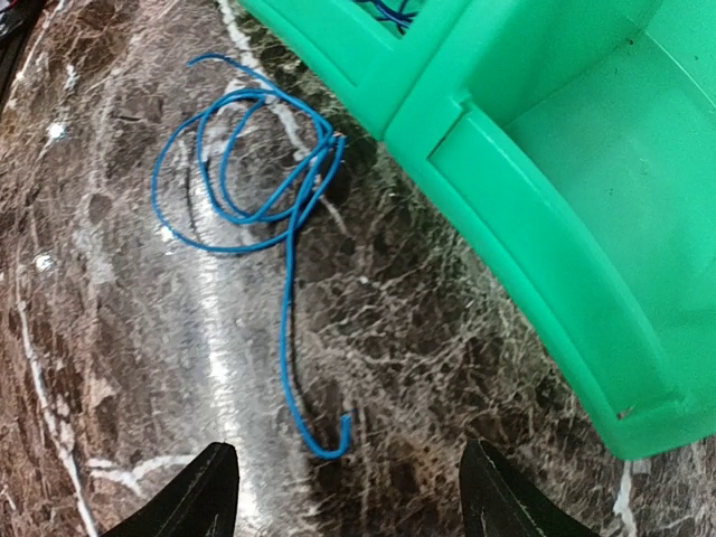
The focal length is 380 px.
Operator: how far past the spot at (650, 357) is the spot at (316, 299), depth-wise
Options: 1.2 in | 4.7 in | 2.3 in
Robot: 2.3 in
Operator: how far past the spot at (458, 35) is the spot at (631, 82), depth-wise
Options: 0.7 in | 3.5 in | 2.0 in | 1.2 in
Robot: 2.0 in
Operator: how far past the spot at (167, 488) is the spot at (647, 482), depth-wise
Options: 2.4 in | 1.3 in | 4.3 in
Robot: 1.3 in
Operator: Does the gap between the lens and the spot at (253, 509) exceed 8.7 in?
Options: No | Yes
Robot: No
